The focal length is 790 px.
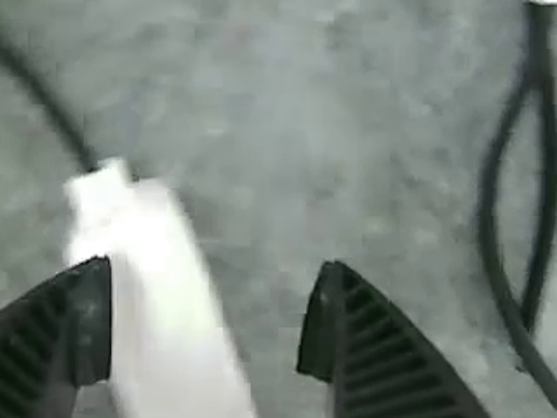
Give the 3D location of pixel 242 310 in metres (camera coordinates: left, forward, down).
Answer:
(0.008, 0.174, 0.022)

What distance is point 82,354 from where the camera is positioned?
115 millimetres

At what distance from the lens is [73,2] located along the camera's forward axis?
0.14m

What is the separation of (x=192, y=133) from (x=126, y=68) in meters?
0.02

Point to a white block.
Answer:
(159, 335)

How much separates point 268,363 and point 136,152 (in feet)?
0.19

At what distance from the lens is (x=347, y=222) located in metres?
0.18

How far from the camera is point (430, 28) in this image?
17.6cm

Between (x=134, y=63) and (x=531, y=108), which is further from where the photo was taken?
(x=531, y=108)

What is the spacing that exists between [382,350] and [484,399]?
10.5 centimetres

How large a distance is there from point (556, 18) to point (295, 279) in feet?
0.27

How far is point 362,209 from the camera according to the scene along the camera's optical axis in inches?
7.09

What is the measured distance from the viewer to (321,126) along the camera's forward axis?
6.76 inches

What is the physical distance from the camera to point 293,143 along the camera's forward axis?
0.17m

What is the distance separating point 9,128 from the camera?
5.76 inches

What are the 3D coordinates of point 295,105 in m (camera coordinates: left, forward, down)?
(-0.004, 0.168, -0.022)

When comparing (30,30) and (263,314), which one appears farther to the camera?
(263,314)
